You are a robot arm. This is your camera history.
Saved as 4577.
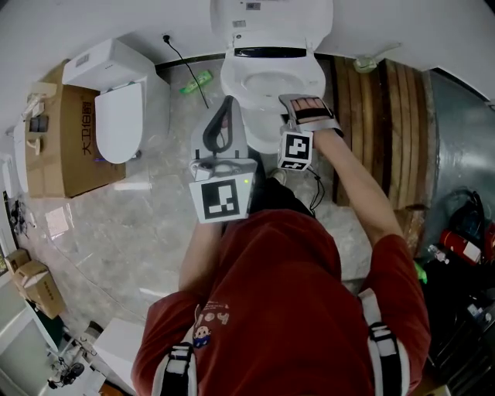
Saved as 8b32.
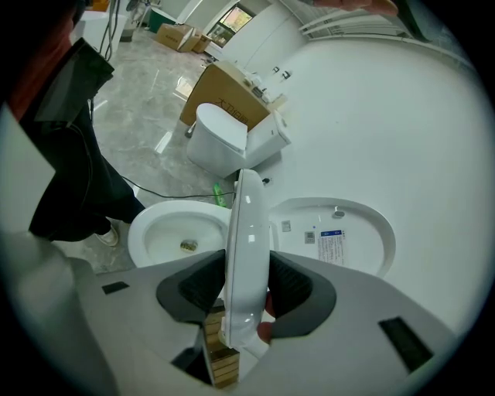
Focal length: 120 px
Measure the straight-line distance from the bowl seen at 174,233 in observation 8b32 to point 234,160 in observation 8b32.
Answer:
64.6 cm.
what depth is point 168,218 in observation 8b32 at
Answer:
42.5 cm.
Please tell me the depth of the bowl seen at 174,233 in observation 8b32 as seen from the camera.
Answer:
52.3 cm.
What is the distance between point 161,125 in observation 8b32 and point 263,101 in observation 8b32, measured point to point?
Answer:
101.3 cm.
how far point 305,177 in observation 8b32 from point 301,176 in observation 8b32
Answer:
3.1 cm.
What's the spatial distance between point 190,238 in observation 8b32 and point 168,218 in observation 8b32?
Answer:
24.1 cm.
